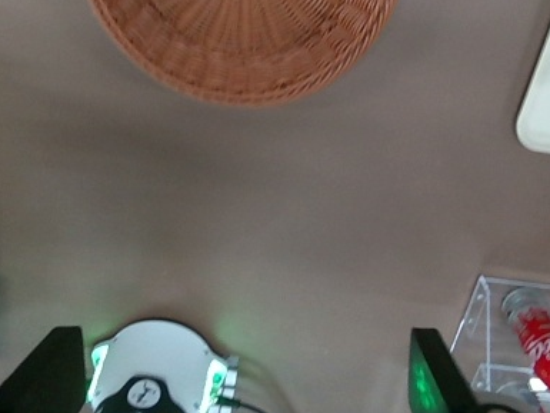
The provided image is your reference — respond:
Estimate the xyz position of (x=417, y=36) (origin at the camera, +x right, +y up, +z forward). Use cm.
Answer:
(14.7, 17.5, 55.3)

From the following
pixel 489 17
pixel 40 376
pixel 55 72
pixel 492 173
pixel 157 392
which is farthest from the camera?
pixel 157 392

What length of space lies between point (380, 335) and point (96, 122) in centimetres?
46.3

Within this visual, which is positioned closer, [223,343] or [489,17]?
[489,17]

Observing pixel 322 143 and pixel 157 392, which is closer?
pixel 322 143

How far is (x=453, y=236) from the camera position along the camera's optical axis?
681 millimetres

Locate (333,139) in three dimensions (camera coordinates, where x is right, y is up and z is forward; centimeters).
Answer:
(6.6, 7.6, 62.1)

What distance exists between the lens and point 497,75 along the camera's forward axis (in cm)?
57.1

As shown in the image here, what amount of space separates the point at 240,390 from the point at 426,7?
23.38 inches

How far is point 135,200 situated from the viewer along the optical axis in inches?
26.62

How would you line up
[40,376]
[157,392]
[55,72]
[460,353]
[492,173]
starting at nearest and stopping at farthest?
[40,376], [55,72], [492,173], [157,392], [460,353]

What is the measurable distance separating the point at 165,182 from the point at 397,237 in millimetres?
291

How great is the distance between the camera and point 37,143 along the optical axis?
64.1 centimetres

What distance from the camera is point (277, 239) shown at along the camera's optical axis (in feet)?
2.283

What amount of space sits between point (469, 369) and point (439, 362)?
0.729 m

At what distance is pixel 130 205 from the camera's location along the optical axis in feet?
2.228

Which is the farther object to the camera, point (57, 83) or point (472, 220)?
point (472, 220)

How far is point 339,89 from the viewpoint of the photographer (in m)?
0.588

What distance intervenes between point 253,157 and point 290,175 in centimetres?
4.8

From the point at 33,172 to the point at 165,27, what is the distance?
252 mm

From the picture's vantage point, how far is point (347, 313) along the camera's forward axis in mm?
754

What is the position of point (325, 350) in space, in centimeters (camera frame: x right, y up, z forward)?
(7.1, -20.0, 79.2)

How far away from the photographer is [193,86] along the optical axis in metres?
0.539
